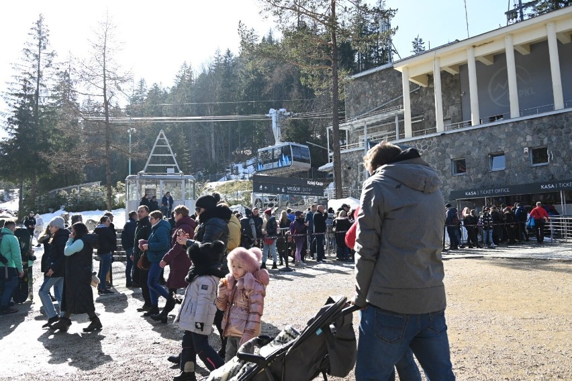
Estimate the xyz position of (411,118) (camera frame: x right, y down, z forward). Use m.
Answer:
(9.38, -5.41, 34.41)

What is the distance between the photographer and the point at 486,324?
6.10 m

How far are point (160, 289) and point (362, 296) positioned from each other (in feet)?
17.7

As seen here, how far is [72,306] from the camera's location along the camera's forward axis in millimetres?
6859

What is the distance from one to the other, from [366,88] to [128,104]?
63.8 ft

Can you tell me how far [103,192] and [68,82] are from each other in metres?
9.38

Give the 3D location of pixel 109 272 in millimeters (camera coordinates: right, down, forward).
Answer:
(-4402, 2054, 11469)

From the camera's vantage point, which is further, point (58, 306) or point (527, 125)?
point (527, 125)

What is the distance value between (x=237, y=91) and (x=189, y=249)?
68.7 meters

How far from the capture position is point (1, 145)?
40906mm

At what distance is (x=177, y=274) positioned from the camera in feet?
21.3

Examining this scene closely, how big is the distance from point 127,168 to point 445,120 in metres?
48.0

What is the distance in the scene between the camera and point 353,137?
40.7m

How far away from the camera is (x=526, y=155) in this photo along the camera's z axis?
26.1 metres

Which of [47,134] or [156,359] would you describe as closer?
[156,359]

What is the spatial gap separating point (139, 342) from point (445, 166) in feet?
88.1

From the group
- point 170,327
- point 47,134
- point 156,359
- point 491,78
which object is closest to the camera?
point 156,359

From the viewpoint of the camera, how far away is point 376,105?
3831 cm

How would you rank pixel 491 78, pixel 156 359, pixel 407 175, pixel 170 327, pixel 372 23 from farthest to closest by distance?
pixel 491 78 → pixel 372 23 → pixel 170 327 → pixel 156 359 → pixel 407 175

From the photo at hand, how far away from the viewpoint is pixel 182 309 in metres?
4.58

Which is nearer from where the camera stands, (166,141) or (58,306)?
(58,306)

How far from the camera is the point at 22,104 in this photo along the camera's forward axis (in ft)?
140

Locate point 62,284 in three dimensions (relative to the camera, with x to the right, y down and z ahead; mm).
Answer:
(-3741, 1581, 7695)
